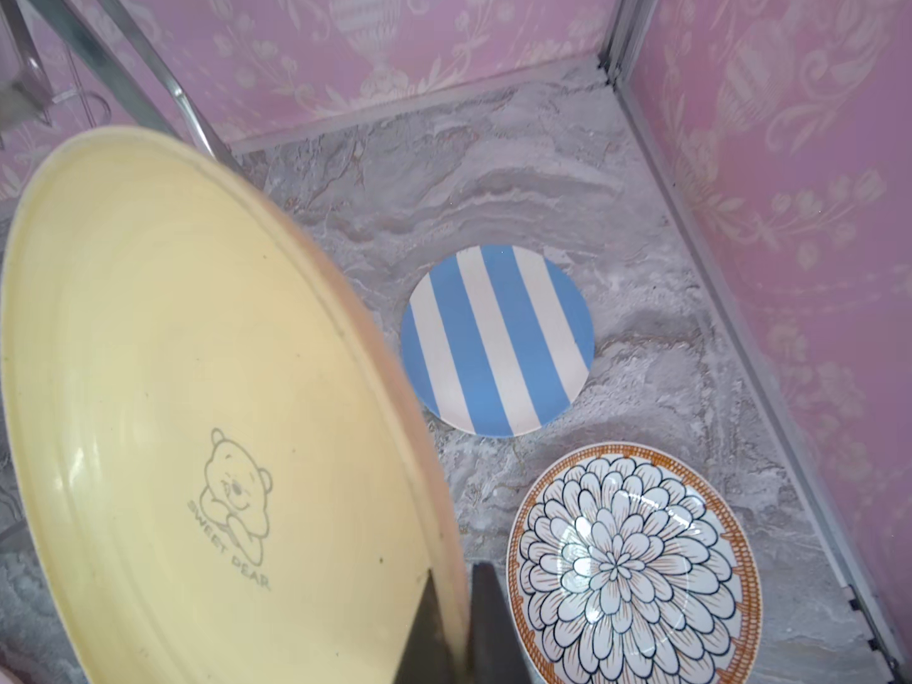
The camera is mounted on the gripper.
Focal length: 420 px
**Please work out how wide the blue-white striped plate located at (x=498, y=321) is.**
20.3 cm

**Measure how far the blue-white striped plate located at (x=498, y=321) and the yellow plate located at (x=234, y=486) are from each other.**
35.0 cm

